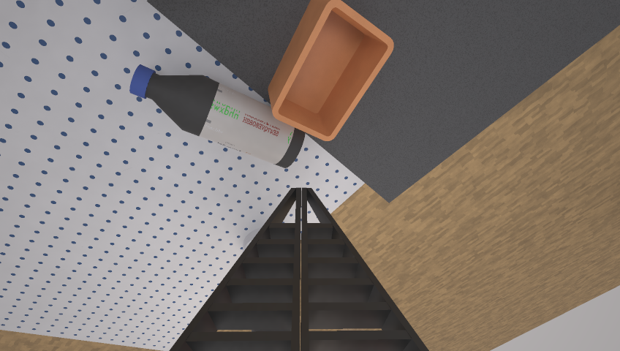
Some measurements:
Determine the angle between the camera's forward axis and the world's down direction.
Around 38 deg
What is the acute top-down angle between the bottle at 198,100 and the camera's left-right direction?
Around 31 deg
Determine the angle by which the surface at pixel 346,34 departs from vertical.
Around 90 deg
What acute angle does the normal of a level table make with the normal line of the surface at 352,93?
Around 90 deg
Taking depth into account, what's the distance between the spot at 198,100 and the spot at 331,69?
Around 16 cm
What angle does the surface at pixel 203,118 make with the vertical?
Around 86 deg
